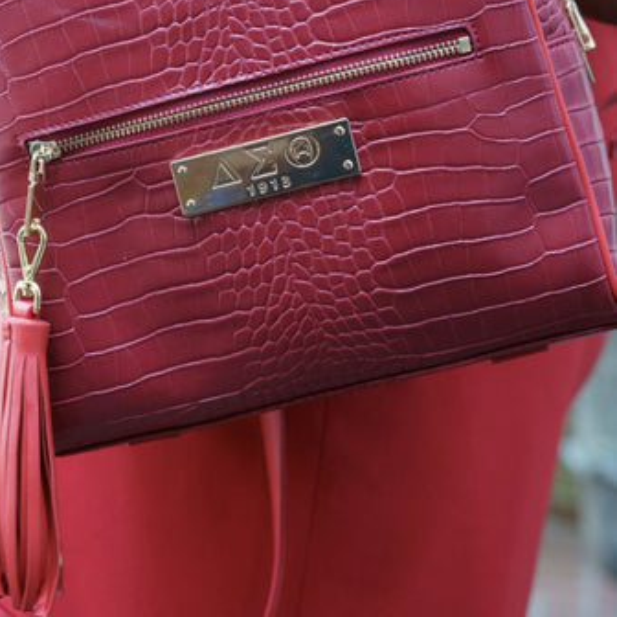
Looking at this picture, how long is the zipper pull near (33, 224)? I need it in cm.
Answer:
The estimated length of the zipper pull near (33, 224) is 6.7 centimeters.
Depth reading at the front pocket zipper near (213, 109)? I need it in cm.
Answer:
From the lens, the front pocket zipper near (213, 109) is about 86.7 centimeters away.
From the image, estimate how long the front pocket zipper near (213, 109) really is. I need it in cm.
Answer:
The estimate for the length of the front pocket zipper near (213, 109) is 18.8 centimeters.
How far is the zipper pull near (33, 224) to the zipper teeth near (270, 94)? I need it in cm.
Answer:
Measured point to point, the zipper pull near (33, 224) and the zipper teeth near (270, 94) are 10.9 centimeters apart.
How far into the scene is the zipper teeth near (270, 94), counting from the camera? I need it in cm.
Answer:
The distance between the camera and the zipper teeth near (270, 94) comes out to 86.7 centimeters.
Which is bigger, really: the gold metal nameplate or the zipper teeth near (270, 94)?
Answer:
Comparing the real dimensions of the gold metal nameplate and the zipper teeth near (270, 94), the bigger is the zipper teeth.
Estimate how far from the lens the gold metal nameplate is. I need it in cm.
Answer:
The depth of the gold metal nameplate is 86.8 centimeters.
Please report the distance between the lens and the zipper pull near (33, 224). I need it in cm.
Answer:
The distance between the lens and the zipper pull near (33, 224) is 87.5 centimeters.
